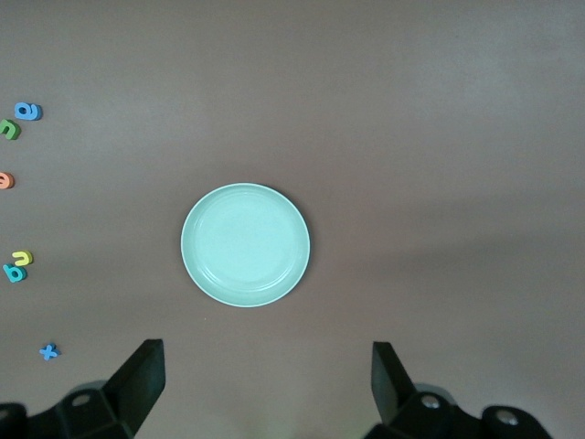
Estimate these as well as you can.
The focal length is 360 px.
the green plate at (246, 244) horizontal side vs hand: left
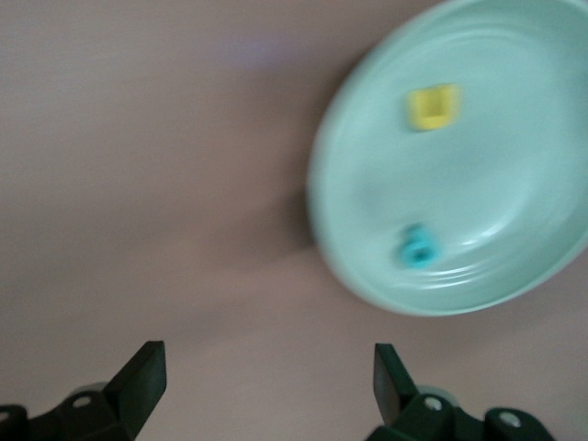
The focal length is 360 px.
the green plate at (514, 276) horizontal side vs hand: right
